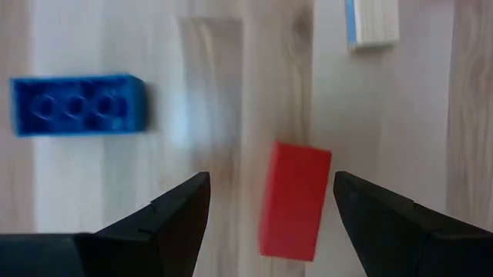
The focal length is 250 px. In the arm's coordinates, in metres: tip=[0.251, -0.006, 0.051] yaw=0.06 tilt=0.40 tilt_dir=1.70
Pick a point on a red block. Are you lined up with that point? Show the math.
Red block: pixel (300, 164)
Spot straight below the gripper: (269, 178)
Gap right in the image ~ 0.017 m
Gap up in the image ~ 0.008 m
Image right, in the arm's axes = (cos(yaw), sin(yaw)) = (cos(0.06), sin(0.06)) = (0.998, 0.060)
Image up, in the arm's axes = (-sin(yaw), cos(yaw)) = (-0.060, 0.998)
Move = gap right * image right + gap up * image up = 0.017 * (0.998, 0.060) + 0.008 * (-0.060, 0.998) = (0.016, 0.009) m
Goal = tip + move = (0.251, -0.006) + (0.016, 0.009) = (0.267, 0.003) m
Distance to move = sqrt(0.016**2 + 0.009**2) = 0.018 m
Lined up (within 0.02 m)? 0.018 < 0.02, so yes
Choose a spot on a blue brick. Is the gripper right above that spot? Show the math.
Blue brick: pixel (86, 105)
Spot straight below the gripper: (269, 178)
Gap right in the image ~ -0.101 m
Gap up in the image ~ 0.040 m
Image right, in the arm's axes = (cos(yaw), sin(yaw)) = (cos(0.06), sin(0.06)) = (0.998, 0.060)
Image up, in the arm's axes = (-sin(yaw), cos(yaw)) = (-0.060, 0.998)
Move = gap right * image right + gap up * image up = -0.101 * (0.998, 0.060) + 0.040 * (-0.060, 0.998) = (-0.103, 0.034) m
Goal = tip + move = (0.251, -0.006) + (-0.103, 0.034) = (0.148, 0.028) m
Distance to move = sqrt((-0.103)**2 + 0.034**2) = 0.108 m
Lined up (within 0.02 m)? 0.108 >= 0.02, so no
